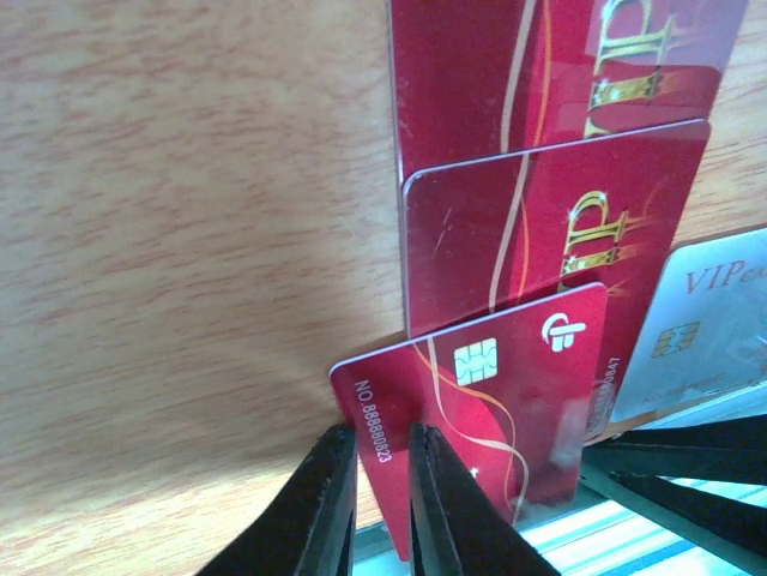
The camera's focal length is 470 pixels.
(1) How far does the red credit card seen at column 523, row 227 sit to either side of the jaws? Measure in mm.
Solution: 23 to the right
(2) What movement along the gripper's own three axes takes its tips to the white credit card seen at column 701, row 345? Measure in mm.
Solution: 79 to the right; 8 up; 28 forward
(3) how much to move the arm left or right and up or down so it lines up with the red VIP card seen at column 499, row 77
Measure in mm.
Solution: 15 to the right; 70 up
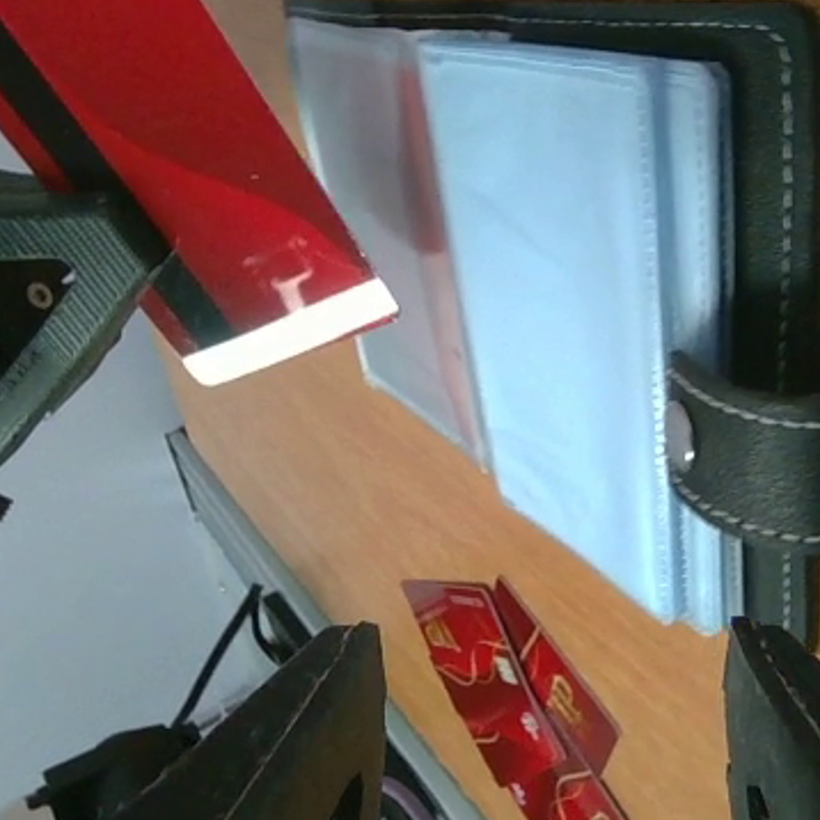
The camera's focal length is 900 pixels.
(4) How far does the red vip card seen at column 79, row 37 sit to either side of the jaws? Measure in mm.
Solution: 81 to the left
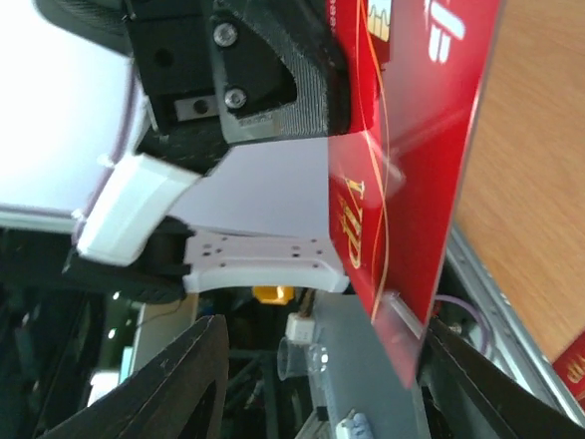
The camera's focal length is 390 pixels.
(5) How far does the red credit card seen at column 413, row 22 sit to either side of the jaws? Measure in mm.
Solution: 13 to the right
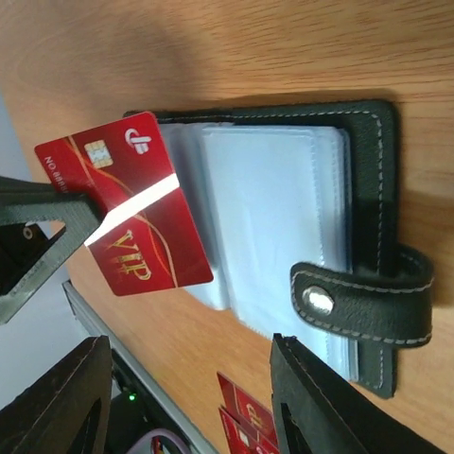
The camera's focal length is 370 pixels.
(6) How far does the red VIP card seen at column 242, row 406 sit to either side of the jaws? Measure in mm.
Solution: 35 to the right
